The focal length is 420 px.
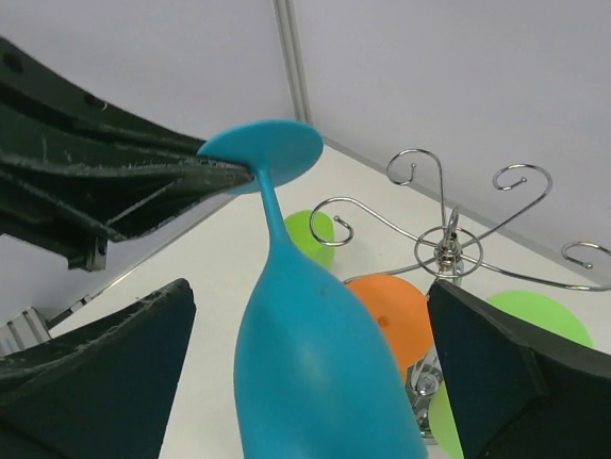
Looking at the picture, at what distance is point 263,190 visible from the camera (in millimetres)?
227

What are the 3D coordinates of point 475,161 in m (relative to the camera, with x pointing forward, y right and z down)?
(0.746, 0.308, -0.123)

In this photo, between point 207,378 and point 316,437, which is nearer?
point 316,437

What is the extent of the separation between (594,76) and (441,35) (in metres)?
0.230

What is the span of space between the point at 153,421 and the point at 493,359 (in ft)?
0.291

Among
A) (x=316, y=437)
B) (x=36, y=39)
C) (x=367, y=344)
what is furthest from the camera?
(x=36, y=39)

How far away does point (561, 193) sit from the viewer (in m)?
0.653

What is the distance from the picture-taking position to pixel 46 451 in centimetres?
6.8

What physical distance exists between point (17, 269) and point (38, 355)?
82.3cm

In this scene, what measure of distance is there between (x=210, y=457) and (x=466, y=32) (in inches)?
28.36

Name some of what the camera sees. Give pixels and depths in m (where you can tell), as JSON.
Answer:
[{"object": "rack", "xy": [448, 249], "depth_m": 0.347}, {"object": "blue glass", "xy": [314, 375]}]

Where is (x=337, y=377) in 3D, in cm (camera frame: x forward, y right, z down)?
(16.3, 1.3, 5.9)

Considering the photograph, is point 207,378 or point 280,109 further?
point 280,109

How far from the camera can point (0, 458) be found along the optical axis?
6.1 cm

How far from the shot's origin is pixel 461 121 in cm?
71.8

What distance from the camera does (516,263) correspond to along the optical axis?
71.1 centimetres

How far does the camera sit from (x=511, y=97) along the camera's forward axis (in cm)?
62.4

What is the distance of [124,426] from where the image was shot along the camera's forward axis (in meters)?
0.094
